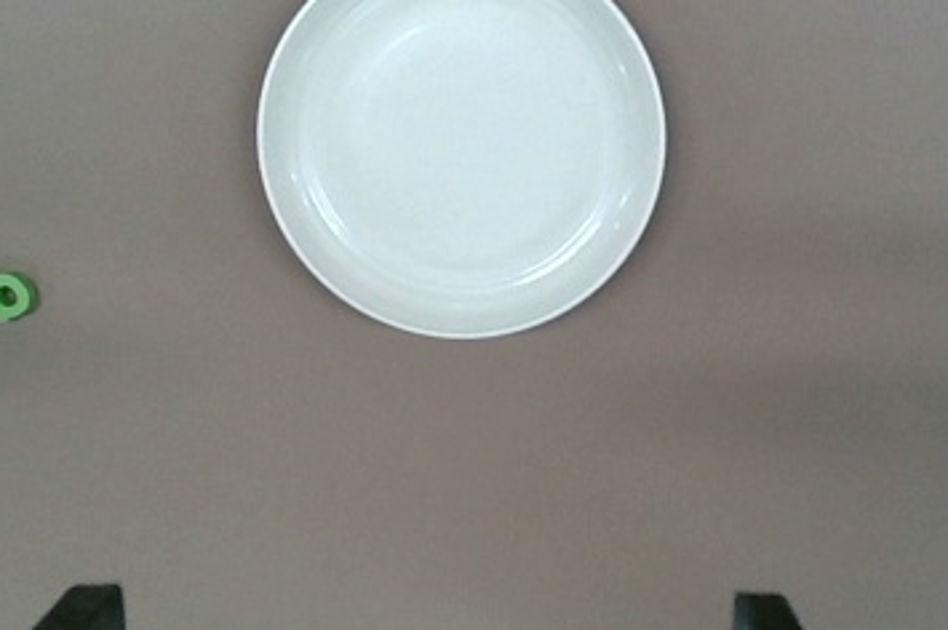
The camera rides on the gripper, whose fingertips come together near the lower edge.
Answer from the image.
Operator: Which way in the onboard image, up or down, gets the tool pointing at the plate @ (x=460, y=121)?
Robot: up
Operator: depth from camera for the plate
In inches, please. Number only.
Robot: 20.5
